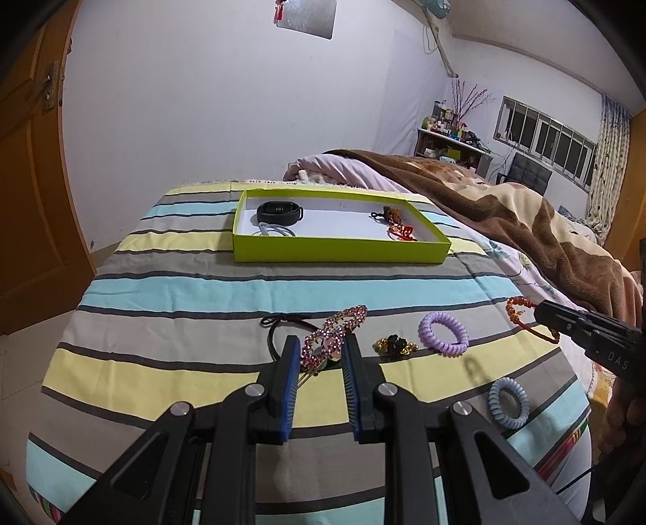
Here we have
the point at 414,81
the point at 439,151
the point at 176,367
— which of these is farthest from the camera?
the point at 439,151

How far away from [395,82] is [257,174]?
140.9 centimetres

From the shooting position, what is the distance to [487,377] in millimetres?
179

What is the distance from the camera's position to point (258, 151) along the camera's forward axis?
125.3 cm

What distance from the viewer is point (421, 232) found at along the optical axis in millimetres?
366

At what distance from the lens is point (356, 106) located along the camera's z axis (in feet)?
4.76

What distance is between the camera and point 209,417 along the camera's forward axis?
64 millimetres

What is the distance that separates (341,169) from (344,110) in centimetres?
109.9

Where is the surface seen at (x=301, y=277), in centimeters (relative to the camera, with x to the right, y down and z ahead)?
(-1.8, 0.0, 25.8)

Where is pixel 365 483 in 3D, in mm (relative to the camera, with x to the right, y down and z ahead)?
(28, 125, 111)

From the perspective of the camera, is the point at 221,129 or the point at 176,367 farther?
the point at 221,129

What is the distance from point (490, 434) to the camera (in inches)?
1.84

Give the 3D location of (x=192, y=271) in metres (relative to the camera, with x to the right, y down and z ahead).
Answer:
(-0.134, -0.007, 0.239)

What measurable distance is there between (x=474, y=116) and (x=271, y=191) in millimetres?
2735

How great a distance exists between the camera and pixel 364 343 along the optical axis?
0.20 metres

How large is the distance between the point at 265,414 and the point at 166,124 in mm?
1295

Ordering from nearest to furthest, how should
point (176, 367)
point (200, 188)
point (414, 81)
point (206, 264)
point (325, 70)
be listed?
point (176, 367) → point (206, 264) → point (200, 188) → point (325, 70) → point (414, 81)

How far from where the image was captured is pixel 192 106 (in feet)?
2.85

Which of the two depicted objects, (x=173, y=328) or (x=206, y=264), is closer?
(x=173, y=328)

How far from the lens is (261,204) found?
36.8 centimetres

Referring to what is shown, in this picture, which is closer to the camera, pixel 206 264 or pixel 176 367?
pixel 176 367

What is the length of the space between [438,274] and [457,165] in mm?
1576

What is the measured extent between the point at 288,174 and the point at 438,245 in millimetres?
657
